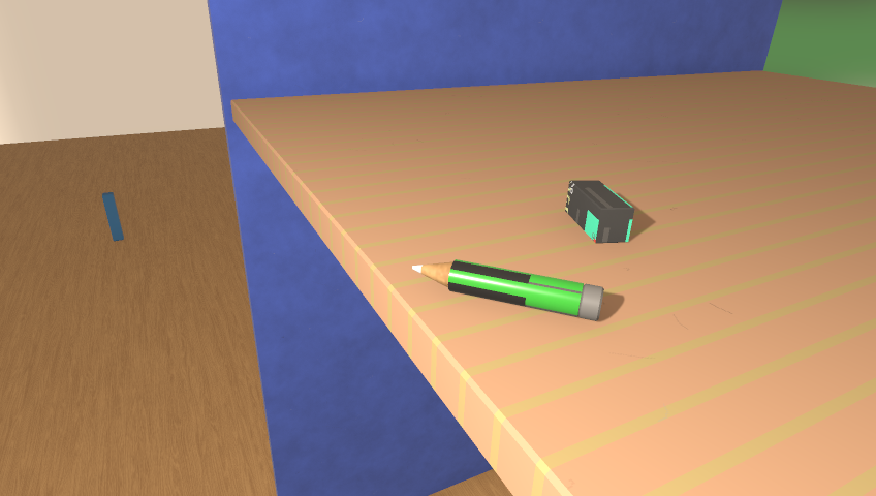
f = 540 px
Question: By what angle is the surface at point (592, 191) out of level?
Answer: 1 deg

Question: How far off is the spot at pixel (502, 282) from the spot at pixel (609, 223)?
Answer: 11.2 cm

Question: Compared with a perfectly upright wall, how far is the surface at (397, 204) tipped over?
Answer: 90 deg

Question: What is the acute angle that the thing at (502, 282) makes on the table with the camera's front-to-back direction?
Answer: 71 deg

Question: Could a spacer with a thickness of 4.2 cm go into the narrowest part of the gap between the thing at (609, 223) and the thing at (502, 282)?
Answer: yes

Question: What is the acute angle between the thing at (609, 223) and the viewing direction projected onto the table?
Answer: 9 deg

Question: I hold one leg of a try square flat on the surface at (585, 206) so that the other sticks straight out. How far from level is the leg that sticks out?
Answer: 0 deg

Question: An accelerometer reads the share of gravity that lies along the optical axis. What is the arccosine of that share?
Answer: 64 deg

